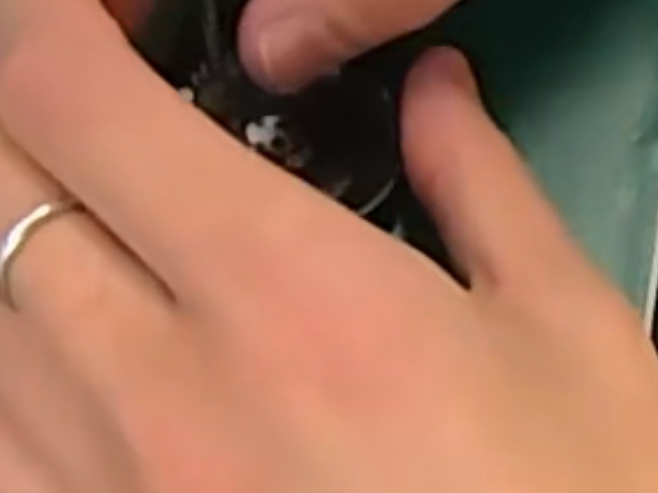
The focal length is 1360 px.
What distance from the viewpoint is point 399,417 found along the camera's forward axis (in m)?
0.16

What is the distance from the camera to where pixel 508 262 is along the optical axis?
0.20 meters

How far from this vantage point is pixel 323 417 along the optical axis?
156 mm

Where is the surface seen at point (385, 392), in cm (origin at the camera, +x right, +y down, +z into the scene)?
(0.7, 1.7, 15.6)

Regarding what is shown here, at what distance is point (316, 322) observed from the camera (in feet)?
0.52

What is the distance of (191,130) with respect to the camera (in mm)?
170

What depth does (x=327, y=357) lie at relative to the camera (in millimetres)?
157

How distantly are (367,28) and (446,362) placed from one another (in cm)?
7.0

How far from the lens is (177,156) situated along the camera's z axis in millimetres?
166

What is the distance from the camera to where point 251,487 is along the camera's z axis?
159mm

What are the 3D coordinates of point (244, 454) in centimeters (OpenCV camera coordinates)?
(-1.0, 2.5, 15.9)

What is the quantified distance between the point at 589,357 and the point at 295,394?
0.179 ft

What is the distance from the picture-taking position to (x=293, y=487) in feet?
0.52

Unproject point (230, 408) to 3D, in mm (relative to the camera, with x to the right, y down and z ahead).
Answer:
(-11, 19, 159)

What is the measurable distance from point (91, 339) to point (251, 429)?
23mm
